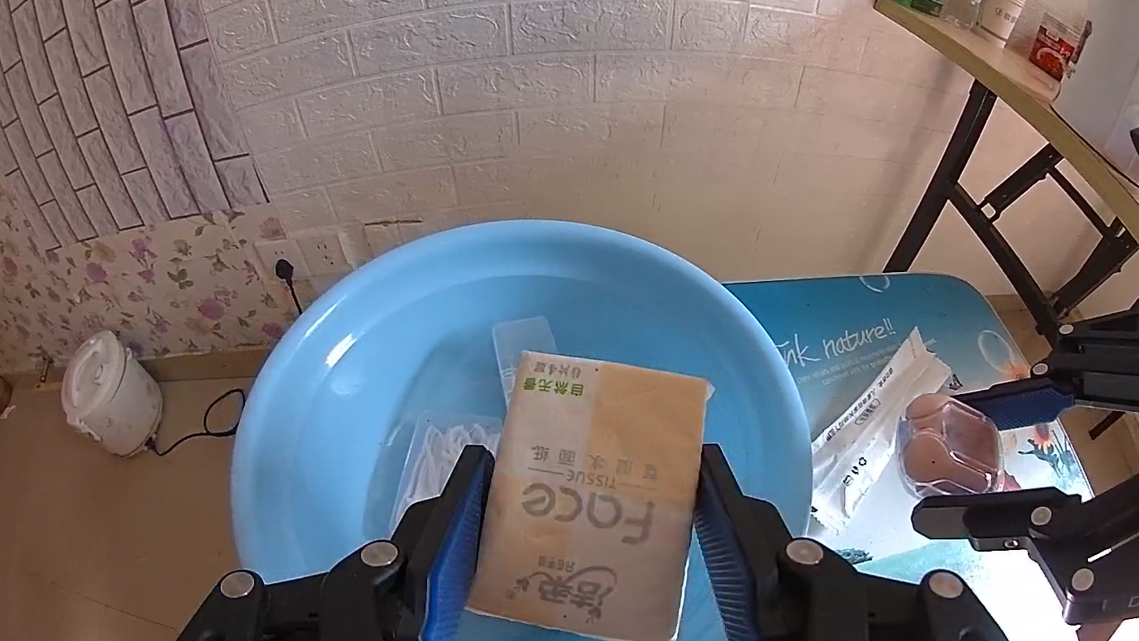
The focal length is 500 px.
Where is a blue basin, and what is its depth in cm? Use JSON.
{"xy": [334, 364], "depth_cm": 23.7}
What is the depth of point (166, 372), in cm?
88.1
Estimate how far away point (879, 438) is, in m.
0.278
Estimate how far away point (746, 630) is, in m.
0.069
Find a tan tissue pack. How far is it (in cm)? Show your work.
Pixel: (597, 494)
Endpoints: (492, 479), (692, 516)
Size in the image = √((692 − 492)² + (516 − 479)²) = 203 px
True size ≈ 4.4 cm
Depth = focal length × true size ÷ size in the image = 500 × 4.4 ÷ 203 = 10.8 cm
